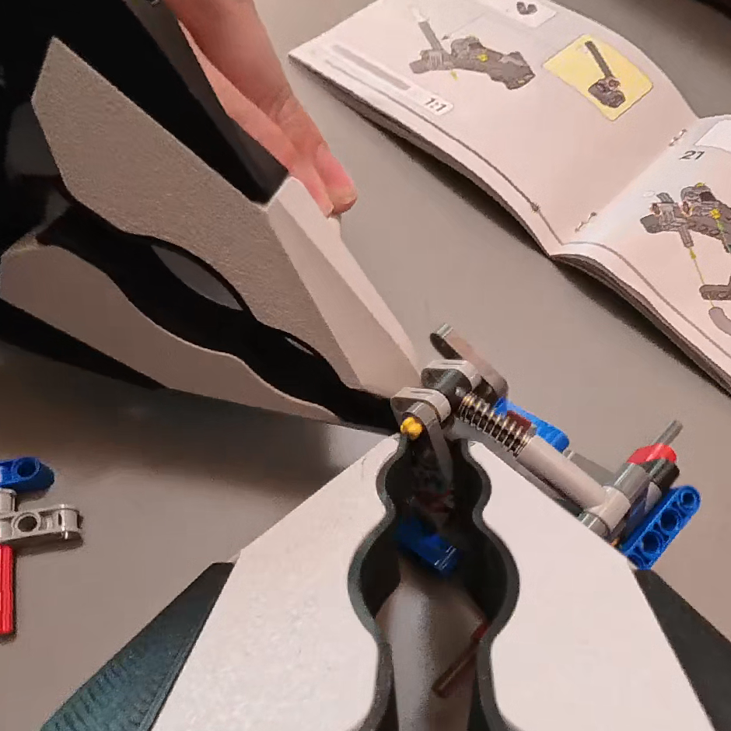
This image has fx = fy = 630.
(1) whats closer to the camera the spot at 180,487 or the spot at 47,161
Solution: the spot at 47,161
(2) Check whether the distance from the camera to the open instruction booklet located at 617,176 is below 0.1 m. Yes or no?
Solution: no
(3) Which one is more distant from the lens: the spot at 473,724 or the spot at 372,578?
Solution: the spot at 372,578
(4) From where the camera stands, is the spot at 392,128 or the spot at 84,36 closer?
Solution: the spot at 84,36
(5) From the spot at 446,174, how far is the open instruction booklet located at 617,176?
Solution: 0.065 m
